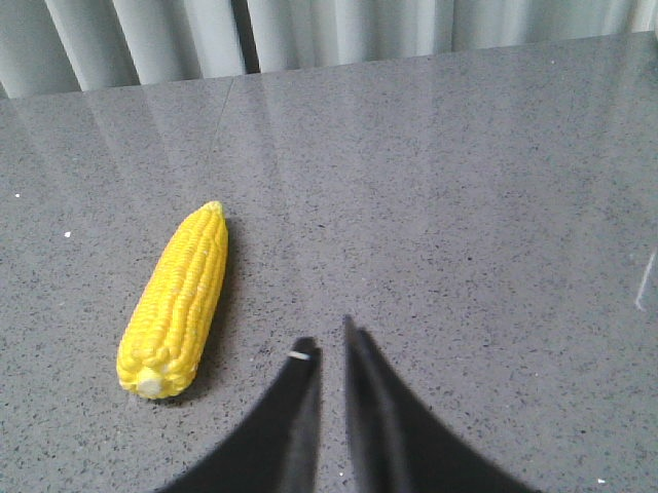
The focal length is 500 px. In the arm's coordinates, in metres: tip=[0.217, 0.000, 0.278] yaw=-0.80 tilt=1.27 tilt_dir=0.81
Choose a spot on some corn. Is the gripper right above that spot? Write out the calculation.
Corn: at (162, 341)
Going straight down, the gripper lands: below the picture
Error right in the picture ≈ -0.116 m
Error up in the picture ≈ 0.122 m
Picture right, in the arm's axes = (cos(yaw), sin(yaw)) = (cos(-0.80), sin(-0.80)) = (0.697, -0.717)
Picture up, in the arm's axes = (-sin(yaw), cos(yaw)) = (0.717, 0.697)
Move = error right × picture right + error up × picture up = -0.116 × (0.697, -0.717) + 0.122 × (0.717, 0.697) = (0.007, 0.168) m
New position = tip + move = (0.217, 0.000) + (0.007, 0.168) = (0.224, 0.168) m
Length of the move = √(0.007² + 0.168²) = 0.168 m
Lined up (within 0.02 m)? 0.168 ≥ 0.02, so no
